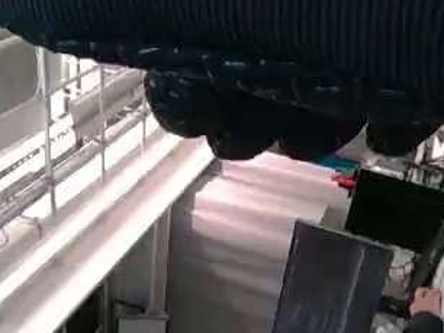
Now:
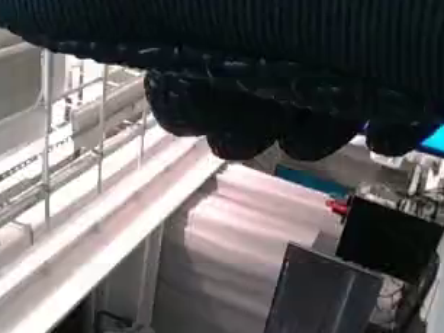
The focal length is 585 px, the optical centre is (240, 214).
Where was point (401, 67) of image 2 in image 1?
on the gripper
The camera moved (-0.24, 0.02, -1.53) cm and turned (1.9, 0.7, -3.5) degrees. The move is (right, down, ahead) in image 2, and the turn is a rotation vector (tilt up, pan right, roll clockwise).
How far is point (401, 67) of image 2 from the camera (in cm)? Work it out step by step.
In image 1: it moves with the camera, so can't triangulate
Depth: about 6.5 cm
